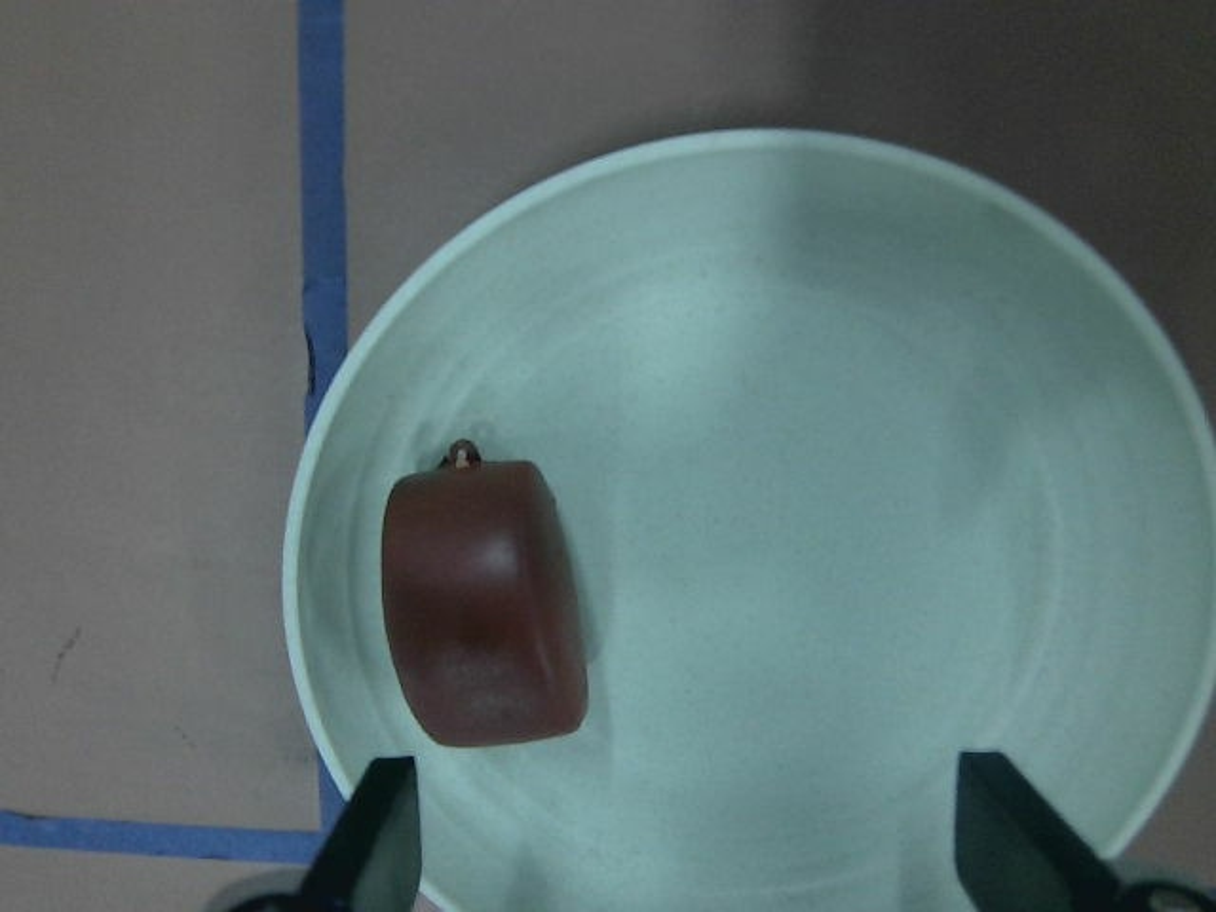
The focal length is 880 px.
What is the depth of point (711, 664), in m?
0.213
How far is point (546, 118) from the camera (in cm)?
18.9
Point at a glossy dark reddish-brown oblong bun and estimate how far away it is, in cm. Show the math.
Pixel: (475, 561)
Edges: (458, 441), (497, 743)
Apparent size = √((497 − 458)² + (743 − 441)²) = 305 px
Physical size ≈ 6.4 cm
Distance = focal length × physical size / apparent size = 880 × 6.4 / 305 = 18.5 cm
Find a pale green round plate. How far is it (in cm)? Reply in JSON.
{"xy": [867, 441], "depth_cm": 20.0}
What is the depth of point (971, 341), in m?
0.190
